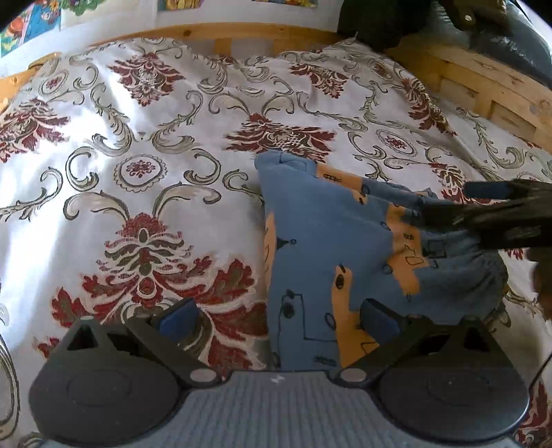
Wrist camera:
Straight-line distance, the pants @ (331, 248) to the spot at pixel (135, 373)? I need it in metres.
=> 0.132
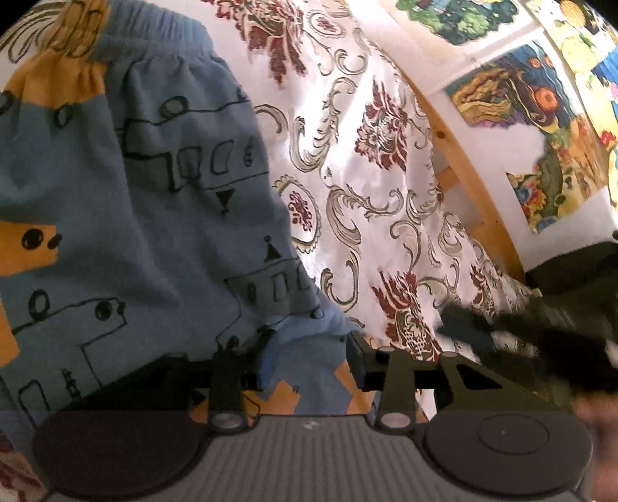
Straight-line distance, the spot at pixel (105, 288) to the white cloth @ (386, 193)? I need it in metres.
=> 0.368
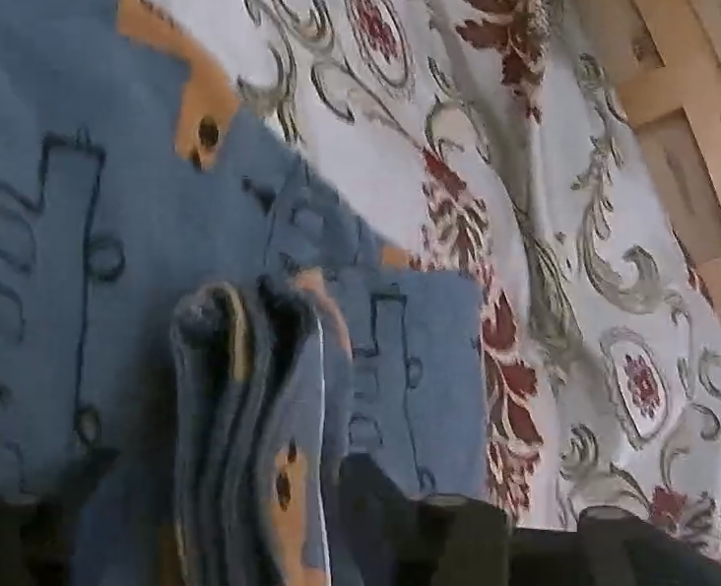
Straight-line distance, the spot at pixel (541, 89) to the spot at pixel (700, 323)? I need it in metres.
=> 0.228
